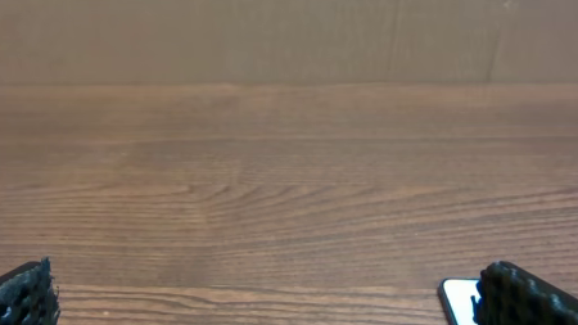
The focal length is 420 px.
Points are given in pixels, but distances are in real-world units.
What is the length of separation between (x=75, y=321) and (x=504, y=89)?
0.591 meters

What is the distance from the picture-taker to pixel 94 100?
55.3 cm

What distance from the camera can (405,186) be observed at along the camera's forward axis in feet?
1.340

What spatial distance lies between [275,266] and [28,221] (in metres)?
0.219

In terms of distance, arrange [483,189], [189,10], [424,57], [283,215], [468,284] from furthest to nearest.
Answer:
1. [424,57]
2. [189,10]
3. [483,189]
4. [283,215]
5. [468,284]

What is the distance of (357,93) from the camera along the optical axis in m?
0.583

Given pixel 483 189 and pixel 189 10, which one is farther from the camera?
pixel 189 10

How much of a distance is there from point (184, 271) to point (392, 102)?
1.204 feet

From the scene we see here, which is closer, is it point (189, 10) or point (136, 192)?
point (136, 192)

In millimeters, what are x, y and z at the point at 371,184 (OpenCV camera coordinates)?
(79, 20, 411)

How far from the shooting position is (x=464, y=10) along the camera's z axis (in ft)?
1.875

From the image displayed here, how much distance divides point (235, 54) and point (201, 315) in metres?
0.402

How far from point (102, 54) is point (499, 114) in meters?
0.543

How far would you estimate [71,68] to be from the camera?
1.933 ft

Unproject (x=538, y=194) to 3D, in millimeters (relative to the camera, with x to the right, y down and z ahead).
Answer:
(230, 29, 404)

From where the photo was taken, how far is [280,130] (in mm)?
494

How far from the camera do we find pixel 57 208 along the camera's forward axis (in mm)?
364

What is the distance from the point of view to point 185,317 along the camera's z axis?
27.9 centimetres

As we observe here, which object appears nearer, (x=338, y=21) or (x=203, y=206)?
(x=203, y=206)

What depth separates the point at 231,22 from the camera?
0.565 meters

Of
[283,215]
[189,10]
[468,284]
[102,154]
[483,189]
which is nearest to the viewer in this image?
[468,284]

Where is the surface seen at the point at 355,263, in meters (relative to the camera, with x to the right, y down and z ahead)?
(0.049, 0.076, 0.325)

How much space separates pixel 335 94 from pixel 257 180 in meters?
0.224
